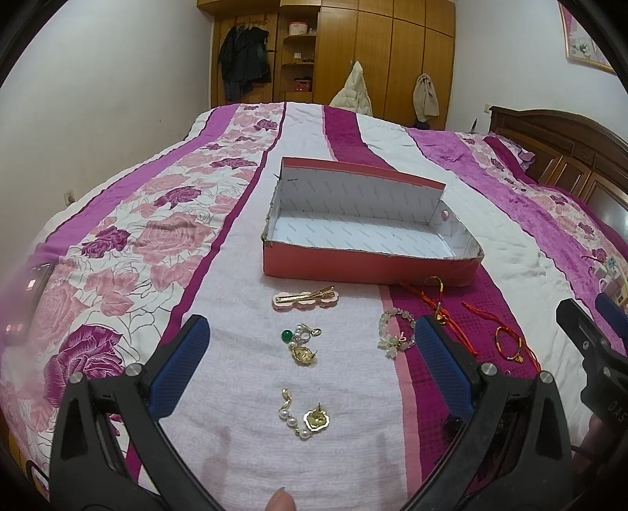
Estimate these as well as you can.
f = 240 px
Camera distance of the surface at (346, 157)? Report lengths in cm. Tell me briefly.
Estimated at 71.9 cm.

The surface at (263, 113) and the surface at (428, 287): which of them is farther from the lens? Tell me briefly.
It's the surface at (263, 113).

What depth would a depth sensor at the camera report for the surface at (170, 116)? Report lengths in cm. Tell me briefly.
Its depth is about 184.9 cm.

